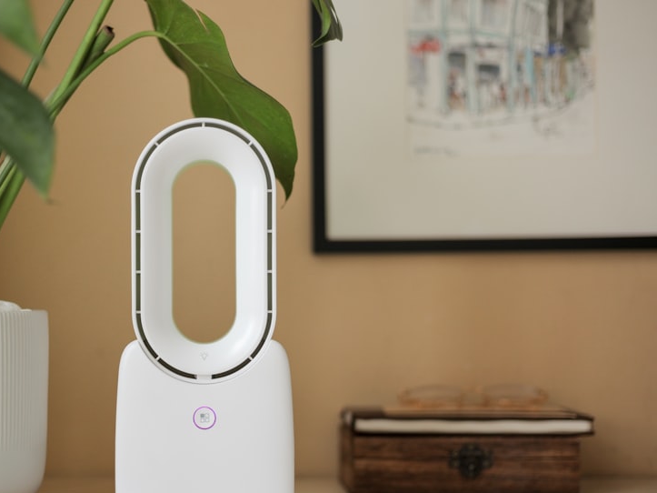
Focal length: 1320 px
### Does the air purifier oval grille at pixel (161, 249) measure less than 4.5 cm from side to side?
no

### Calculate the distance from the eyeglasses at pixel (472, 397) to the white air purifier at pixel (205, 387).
about 37.5 cm

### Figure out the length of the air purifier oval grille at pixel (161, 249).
about 19.9 cm

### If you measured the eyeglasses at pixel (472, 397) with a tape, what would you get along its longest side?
about 14.0 cm

